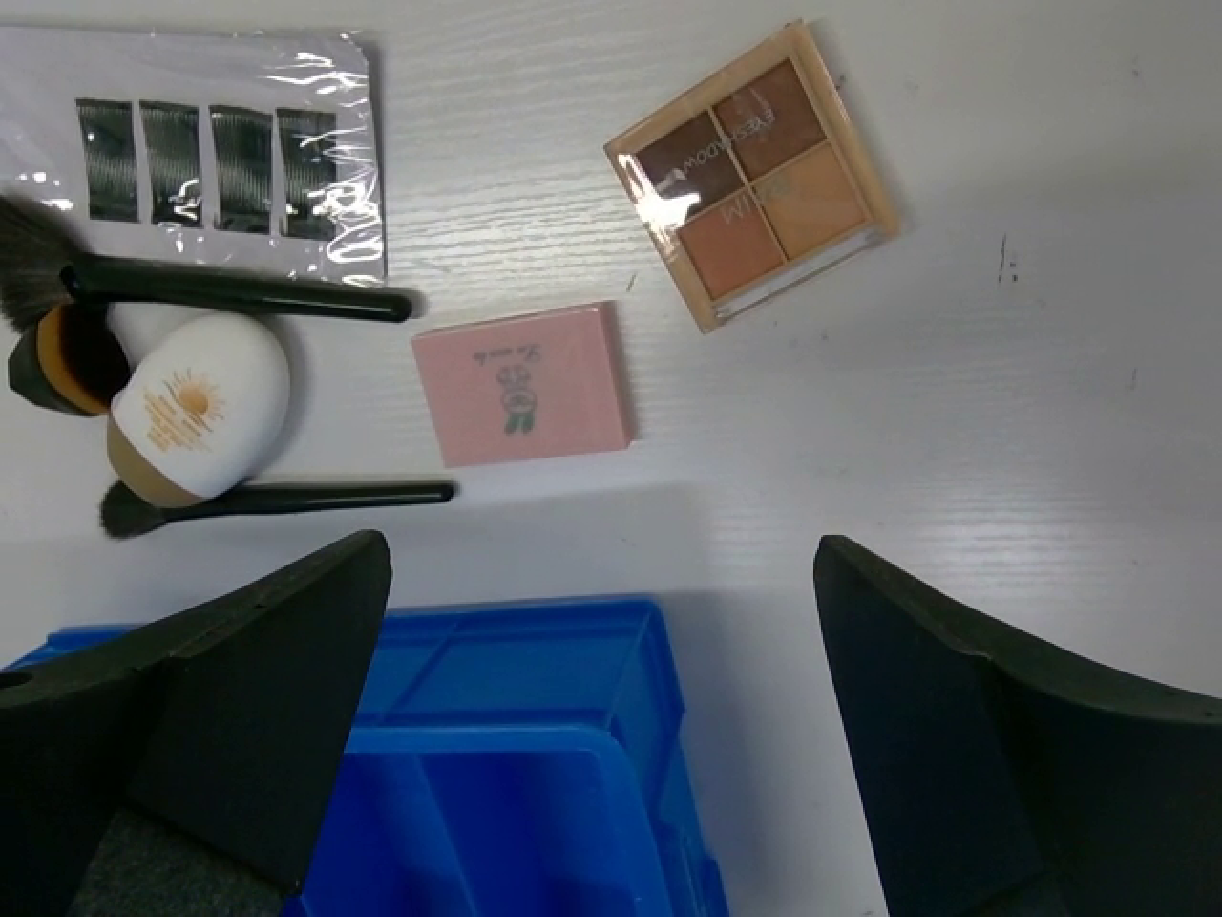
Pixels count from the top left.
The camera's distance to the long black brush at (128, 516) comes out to 33.6 cm.
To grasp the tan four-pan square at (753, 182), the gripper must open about 6.8 cm.
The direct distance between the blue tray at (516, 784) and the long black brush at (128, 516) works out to 21.3 cm.
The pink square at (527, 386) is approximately 5.1 cm in width.
